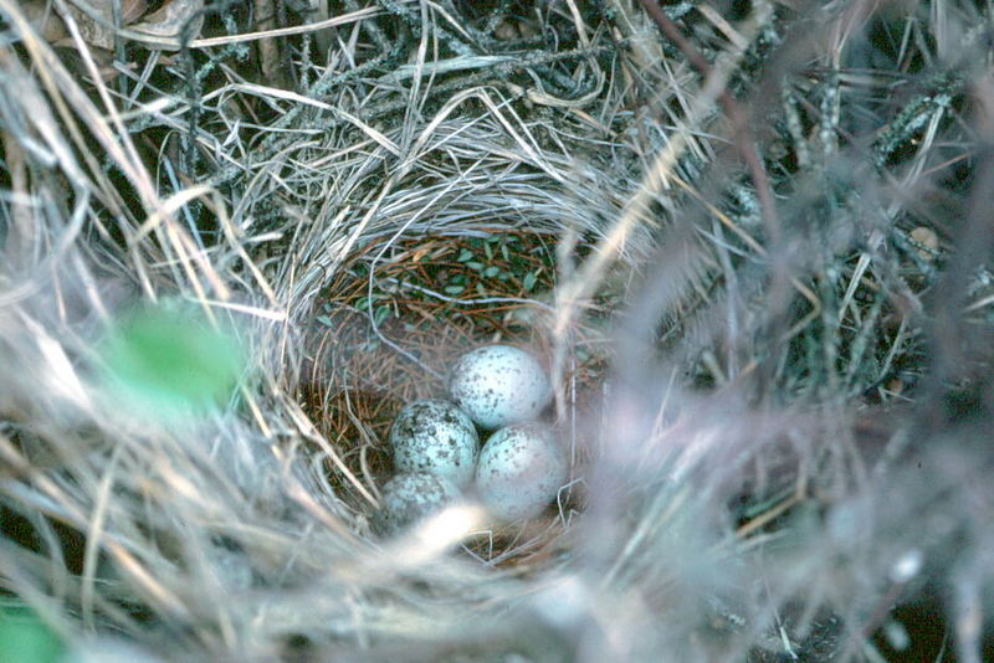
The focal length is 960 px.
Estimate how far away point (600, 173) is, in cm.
17.3
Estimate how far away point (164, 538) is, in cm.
13.0
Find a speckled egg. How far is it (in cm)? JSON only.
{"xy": [500, 385], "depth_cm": 18.4}
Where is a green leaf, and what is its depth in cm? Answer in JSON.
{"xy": [172, 360], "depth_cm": 14.5}
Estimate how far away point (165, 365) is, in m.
0.143
